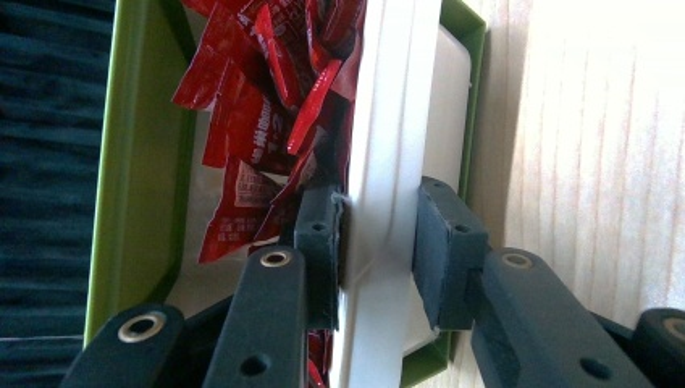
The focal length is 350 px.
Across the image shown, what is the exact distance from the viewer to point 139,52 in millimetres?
110

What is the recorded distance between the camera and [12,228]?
167.3 cm

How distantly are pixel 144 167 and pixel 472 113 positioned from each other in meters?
0.13

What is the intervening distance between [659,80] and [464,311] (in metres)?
0.07

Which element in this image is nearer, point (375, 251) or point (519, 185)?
point (375, 251)

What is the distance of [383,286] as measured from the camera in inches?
3.39

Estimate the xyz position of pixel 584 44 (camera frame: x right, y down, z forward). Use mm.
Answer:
(70, -44, 101)

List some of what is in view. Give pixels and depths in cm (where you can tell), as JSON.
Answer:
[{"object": "red sachets", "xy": [259, 113]}, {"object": "drawer", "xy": [396, 162], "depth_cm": 8.6}]

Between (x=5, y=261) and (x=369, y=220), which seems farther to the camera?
(x=5, y=261)

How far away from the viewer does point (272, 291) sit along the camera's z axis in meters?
0.06

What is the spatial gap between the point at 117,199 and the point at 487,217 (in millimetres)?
128

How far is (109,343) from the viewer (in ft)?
0.17

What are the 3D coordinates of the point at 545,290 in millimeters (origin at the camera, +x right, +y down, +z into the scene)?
(35, 17, 61)

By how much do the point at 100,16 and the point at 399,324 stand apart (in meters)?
2.23

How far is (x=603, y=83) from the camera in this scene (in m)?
0.10

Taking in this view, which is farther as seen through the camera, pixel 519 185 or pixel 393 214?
pixel 519 185

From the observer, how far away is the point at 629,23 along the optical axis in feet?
0.29

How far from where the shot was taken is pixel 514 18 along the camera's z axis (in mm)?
129
